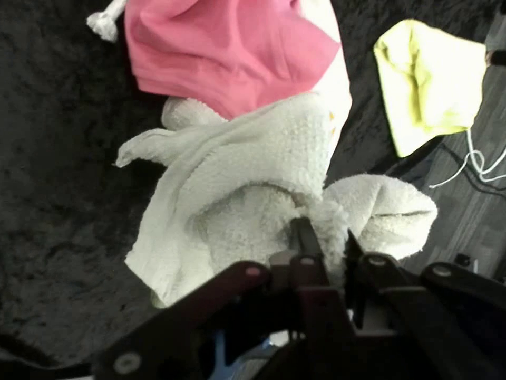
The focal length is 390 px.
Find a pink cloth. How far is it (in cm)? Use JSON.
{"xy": [235, 54], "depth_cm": 29.9}
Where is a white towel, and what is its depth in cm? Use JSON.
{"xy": [240, 183], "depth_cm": 17.3}
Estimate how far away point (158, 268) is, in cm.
19.8
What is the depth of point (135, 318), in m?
0.44
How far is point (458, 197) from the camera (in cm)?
212.5
